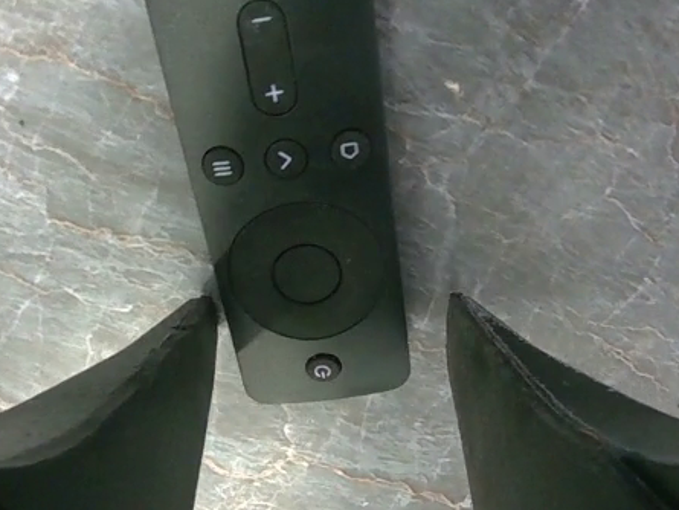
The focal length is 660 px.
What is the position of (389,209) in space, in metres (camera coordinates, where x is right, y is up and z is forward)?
(0.010, 0.009, 0.131)

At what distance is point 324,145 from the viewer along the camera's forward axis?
0.403 ft

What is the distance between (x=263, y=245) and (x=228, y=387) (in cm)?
4.9

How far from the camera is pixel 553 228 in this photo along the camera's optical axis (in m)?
0.145

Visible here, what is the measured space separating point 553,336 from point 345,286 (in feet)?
0.183

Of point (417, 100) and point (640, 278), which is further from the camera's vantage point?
point (640, 278)

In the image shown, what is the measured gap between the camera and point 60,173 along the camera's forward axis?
0.136 m

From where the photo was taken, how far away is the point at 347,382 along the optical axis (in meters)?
0.154

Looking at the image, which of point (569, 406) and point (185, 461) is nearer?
point (569, 406)

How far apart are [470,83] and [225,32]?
0.048 metres

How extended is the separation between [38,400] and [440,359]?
0.324ft

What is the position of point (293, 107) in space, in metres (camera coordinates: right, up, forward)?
(-0.008, 0.027, 0.119)

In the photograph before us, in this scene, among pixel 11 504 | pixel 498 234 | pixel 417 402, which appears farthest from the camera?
pixel 417 402

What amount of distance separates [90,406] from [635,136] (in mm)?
114

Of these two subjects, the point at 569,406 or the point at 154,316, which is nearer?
the point at 569,406

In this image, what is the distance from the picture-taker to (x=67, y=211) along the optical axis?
5.53 inches

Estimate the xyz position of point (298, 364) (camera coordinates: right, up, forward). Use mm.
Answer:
(-9, -25, 151)

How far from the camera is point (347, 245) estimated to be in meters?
0.134

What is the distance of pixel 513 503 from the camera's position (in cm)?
9.5

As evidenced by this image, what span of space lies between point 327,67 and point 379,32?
0.049 ft

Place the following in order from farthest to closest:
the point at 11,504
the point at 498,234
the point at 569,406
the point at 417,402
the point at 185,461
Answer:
the point at 417,402, the point at 498,234, the point at 185,461, the point at 569,406, the point at 11,504

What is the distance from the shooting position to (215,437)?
17.4 centimetres

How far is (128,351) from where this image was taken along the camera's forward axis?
0.108 m
